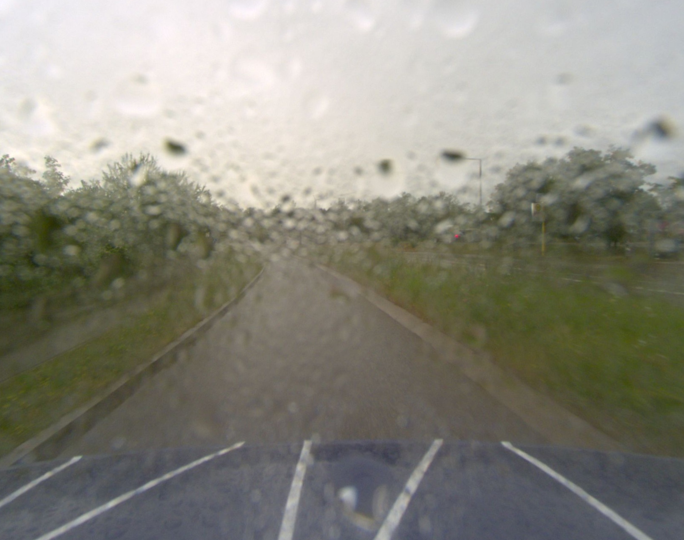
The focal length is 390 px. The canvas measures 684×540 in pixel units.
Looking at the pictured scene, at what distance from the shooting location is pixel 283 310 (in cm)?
997

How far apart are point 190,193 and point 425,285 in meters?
21.3

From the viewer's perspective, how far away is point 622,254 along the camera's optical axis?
23.4m

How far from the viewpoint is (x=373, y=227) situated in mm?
72477

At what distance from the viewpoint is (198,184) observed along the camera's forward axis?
26191mm

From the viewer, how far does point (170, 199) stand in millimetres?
25927

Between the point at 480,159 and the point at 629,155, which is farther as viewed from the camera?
the point at 480,159

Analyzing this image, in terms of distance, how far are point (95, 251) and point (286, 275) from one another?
9113mm

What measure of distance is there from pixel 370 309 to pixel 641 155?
70.0 feet

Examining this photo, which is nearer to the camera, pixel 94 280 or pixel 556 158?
pixel 94 280

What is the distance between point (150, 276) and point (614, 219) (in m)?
24.5

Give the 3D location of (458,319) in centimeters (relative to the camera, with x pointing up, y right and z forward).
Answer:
(-84, 195, 687)

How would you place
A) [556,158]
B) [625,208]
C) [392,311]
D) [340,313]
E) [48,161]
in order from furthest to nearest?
1. [556,158]
2. [625,208]
3. [48,161]
4. [340,313]
5. [392,311]

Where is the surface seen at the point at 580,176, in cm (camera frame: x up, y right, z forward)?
(534, 1328, 2275)

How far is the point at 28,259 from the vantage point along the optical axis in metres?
10.5

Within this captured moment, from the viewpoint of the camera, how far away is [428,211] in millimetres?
58361

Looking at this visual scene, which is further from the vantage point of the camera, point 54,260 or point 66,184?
point 66,184

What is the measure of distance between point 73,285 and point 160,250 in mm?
14919

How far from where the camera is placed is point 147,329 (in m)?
6.78

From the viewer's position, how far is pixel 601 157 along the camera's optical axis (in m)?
24.0

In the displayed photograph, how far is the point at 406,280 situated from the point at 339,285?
4197mm

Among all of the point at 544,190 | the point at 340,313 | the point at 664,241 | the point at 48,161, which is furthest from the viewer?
the point at 544,190

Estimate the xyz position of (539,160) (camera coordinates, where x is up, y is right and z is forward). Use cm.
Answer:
(1393, 2459, 5019)
